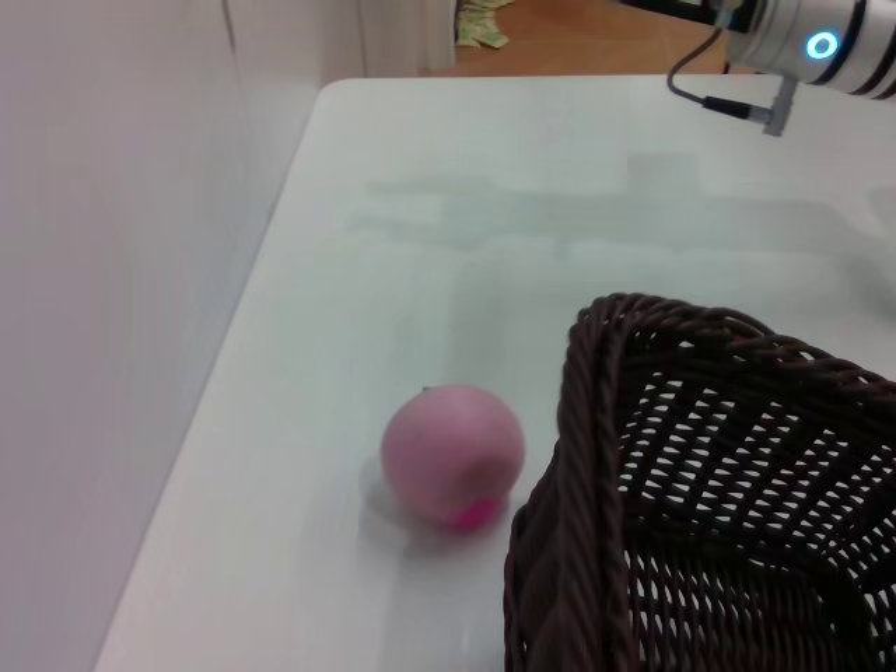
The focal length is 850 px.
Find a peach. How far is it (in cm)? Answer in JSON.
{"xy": [454, 457], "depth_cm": 36.4}
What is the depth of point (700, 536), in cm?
36.9
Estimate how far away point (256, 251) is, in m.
0.561
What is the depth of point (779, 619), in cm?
35.0
